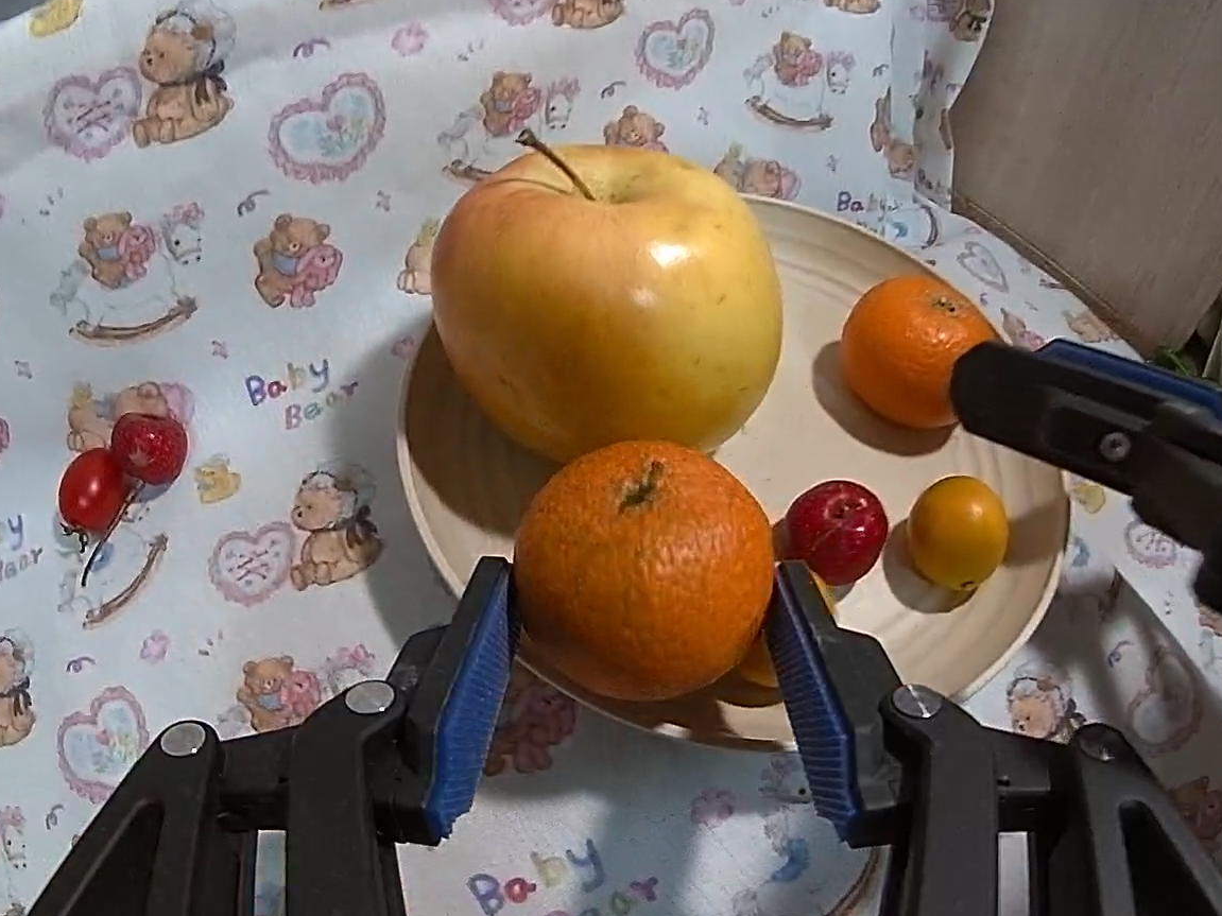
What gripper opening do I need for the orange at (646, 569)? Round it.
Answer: About 0.05 meters
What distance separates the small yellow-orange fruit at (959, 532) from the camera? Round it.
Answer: About 0.15 meters
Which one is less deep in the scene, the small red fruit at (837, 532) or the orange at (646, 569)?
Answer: The orange
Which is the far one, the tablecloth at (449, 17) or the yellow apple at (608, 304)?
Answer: The tablecloth
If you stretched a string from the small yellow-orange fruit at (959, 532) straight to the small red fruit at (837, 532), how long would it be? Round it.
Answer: About 0.03 meters
